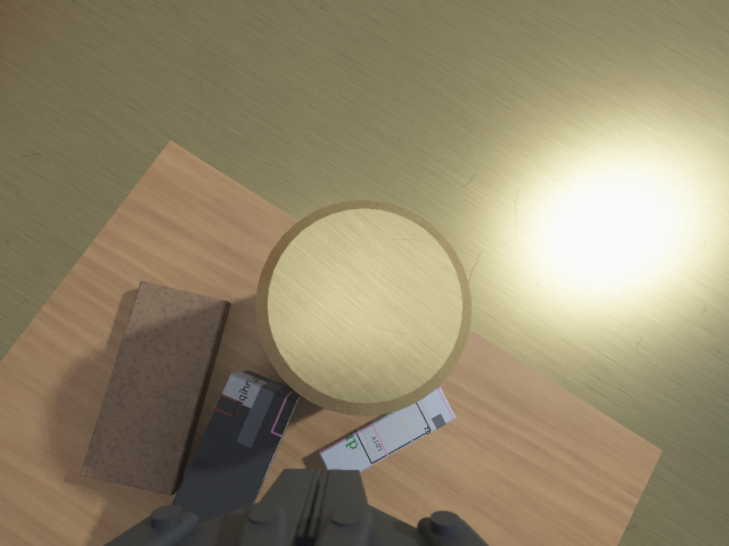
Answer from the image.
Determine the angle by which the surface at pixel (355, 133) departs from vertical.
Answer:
approximately 90°
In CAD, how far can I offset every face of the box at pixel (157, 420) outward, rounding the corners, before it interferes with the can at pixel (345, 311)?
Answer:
approximately 2.9 cm
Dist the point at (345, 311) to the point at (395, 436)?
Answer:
approximately 12.6 cm
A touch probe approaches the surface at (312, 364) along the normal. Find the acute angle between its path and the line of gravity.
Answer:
approximately 0°
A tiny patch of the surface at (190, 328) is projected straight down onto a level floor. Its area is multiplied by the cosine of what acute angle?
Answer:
approximately 0°
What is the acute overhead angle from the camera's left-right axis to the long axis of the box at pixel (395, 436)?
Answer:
approximately 27°
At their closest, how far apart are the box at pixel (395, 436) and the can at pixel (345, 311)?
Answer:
approximately 1.5 cm
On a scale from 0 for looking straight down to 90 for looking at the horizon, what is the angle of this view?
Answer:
approximately 11°
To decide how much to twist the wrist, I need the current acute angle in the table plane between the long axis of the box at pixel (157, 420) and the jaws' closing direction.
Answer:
approximately 78°
